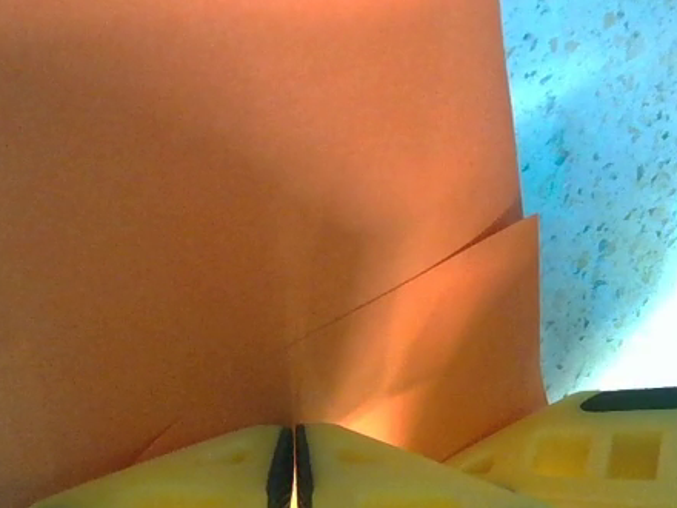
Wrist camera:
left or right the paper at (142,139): left
